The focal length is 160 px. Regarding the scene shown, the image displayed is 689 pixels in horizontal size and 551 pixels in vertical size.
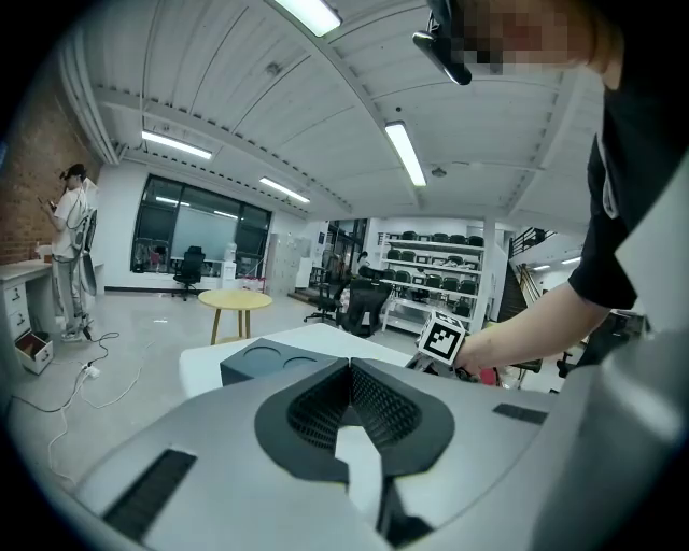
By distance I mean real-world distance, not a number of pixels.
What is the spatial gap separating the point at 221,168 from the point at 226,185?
0.676m

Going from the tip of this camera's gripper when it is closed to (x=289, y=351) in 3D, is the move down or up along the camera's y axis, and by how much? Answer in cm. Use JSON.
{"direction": "down", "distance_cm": 13.0}

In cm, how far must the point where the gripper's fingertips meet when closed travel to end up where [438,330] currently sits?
22.3

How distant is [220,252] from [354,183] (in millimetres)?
3862

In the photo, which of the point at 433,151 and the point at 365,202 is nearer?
the point at 433,151

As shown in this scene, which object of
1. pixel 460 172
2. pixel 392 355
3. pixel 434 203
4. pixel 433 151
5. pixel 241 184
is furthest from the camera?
pixel 241 184

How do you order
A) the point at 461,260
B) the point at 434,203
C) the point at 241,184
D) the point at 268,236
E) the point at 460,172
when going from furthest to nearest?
the point at 268,236 > the point at 241,184 > the point at 434,203 > the point at 461,260 > the point at 460,172

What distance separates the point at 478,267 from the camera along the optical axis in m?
2.624

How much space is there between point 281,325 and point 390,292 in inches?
75.54

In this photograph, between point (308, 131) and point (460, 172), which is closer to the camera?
point (308, 131)

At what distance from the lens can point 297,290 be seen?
5398 mm

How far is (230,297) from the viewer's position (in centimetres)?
121.0

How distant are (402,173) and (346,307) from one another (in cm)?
234.4

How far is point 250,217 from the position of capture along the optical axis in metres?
4.274

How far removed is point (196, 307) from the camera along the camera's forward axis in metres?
2.493

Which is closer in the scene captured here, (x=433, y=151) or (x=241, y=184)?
(x=433, y=151)

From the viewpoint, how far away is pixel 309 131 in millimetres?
1820

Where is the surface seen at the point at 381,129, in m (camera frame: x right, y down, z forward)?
(0.372, -1.641, 1.413)

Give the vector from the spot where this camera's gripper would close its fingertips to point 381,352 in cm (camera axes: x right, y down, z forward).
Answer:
(12.5, 24.1, 49.6)

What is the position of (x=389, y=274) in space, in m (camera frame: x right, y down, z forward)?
(0.903, -0.068, 3.505)

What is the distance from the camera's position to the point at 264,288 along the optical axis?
14.668 feet

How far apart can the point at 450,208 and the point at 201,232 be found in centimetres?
595.8

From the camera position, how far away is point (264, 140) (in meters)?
1.972

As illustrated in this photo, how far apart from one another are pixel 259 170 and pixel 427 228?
556.3 centimetres

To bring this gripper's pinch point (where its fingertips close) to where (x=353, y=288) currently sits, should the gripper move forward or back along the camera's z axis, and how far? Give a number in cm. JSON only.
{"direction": "forward", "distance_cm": 178.7}

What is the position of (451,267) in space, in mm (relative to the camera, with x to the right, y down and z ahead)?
(1918, -198, 2724)

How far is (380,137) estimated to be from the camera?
5.113 feet
